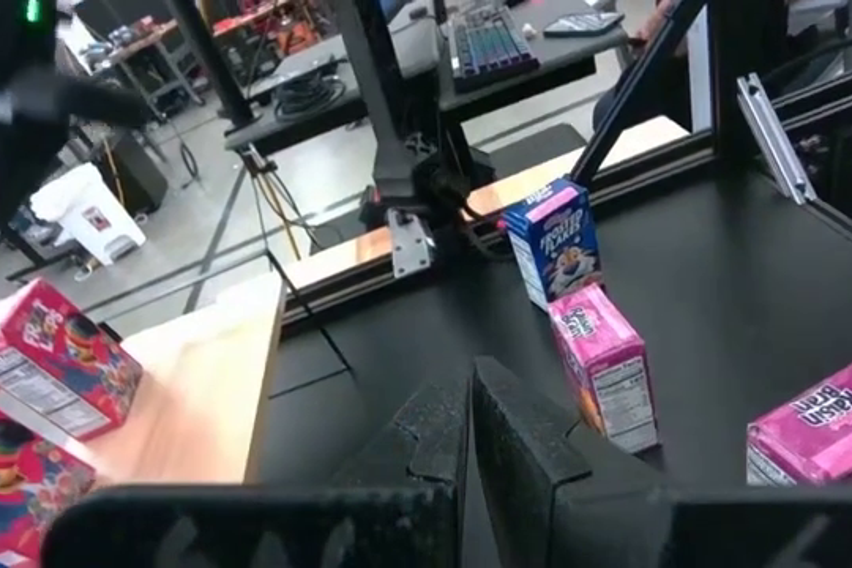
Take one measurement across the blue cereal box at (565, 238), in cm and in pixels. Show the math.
Physical span ≈ 8.0 cm
Opposite edges: (516, 256), (594, 229)
Apparent span = √((594 − 516)² + (256 − 229)²) = 83 px
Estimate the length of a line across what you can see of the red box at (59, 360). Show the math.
Physical span ≈ 7.9 cm
Opposite edges: (24, 401), (92, 322)
Apparent span = √((92 − 24)² + (401 − 322)²) = 104 px
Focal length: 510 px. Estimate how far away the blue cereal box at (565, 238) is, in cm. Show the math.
Distance from the camera = focal length × physical span ÷ apparent span = 510 × 8.0 ÷ 83 = 49.2 cm
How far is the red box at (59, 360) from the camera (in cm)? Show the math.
Distance from the camera = focal length × physical span ÷ apparent span = 510 × 7.9 ÷ 104 = 38.7 cm
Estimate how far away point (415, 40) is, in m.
1.049
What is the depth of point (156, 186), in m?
3.943
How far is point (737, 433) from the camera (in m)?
0.381
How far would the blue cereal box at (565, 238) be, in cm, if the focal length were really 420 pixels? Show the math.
Distance from the camera = focal length × physical span ÷ apparent span = 420 × 8.0 ÷ 83 = 40.5 cm
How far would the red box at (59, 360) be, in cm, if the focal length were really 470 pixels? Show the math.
Distance from the camera = focal length × physical span ÷ apparent span = 470 × 7.9 ÷ 104 = 35.7 cm
